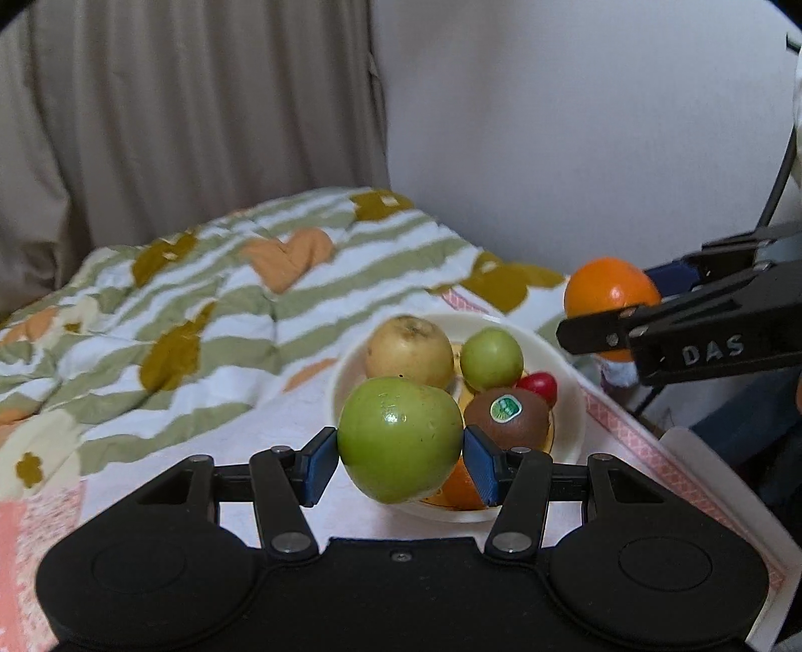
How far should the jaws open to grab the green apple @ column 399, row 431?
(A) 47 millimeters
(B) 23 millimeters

A

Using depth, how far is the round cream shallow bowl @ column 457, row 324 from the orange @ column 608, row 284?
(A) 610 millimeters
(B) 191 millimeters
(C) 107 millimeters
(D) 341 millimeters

B

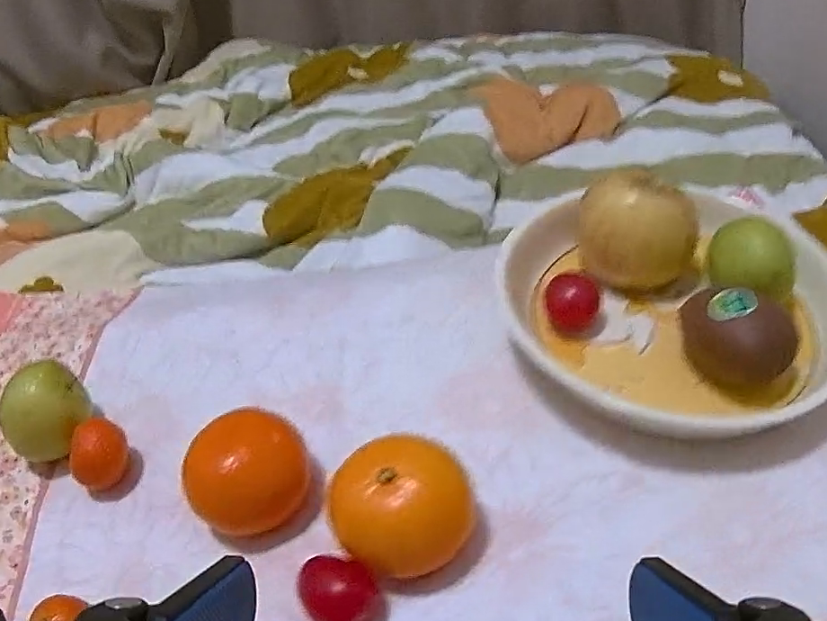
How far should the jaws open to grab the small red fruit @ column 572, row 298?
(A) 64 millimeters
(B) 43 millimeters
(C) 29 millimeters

C

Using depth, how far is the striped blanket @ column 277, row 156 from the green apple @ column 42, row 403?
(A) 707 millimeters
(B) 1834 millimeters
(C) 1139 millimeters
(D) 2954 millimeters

A

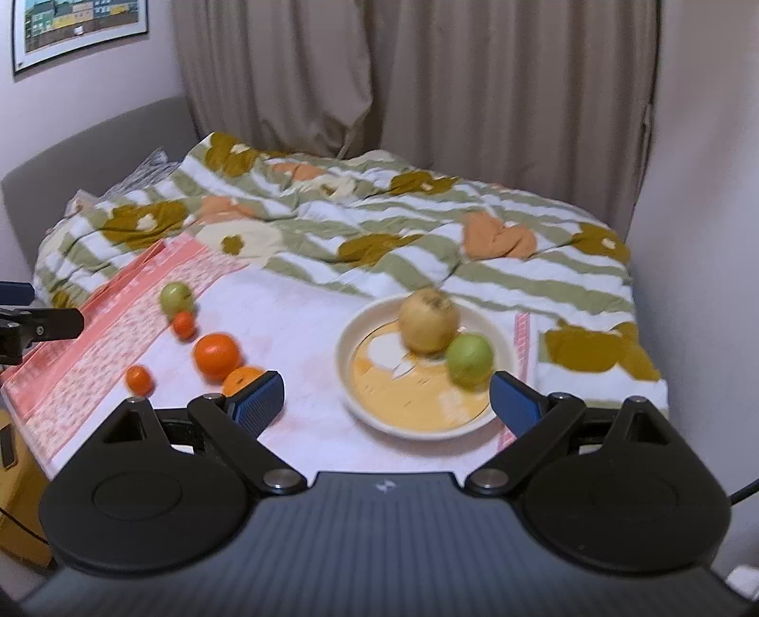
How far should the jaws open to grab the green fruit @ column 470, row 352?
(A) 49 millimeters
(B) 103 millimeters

A

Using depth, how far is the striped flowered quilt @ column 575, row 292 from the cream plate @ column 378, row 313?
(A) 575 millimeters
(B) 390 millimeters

A

